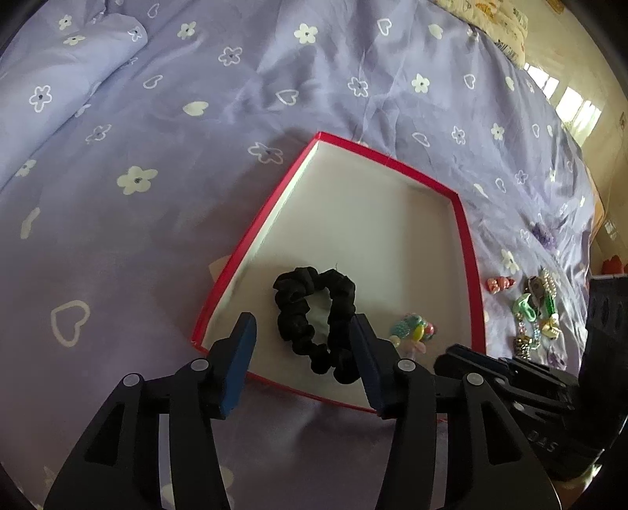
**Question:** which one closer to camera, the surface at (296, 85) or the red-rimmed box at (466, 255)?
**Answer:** the red-rimmed box at (466, 255)

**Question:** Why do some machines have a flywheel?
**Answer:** A flywheel stores rotational energy and helps keep the machine's speed steady.

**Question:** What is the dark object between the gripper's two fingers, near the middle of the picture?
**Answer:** It is a black, bunched-up hair scrunchie.

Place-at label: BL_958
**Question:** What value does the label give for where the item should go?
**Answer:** BL_958

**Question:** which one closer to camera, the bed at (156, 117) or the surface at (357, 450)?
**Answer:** the surface at (357, 450)

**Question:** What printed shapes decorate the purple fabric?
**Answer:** Pale flowers and hearts

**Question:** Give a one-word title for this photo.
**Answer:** Tidying

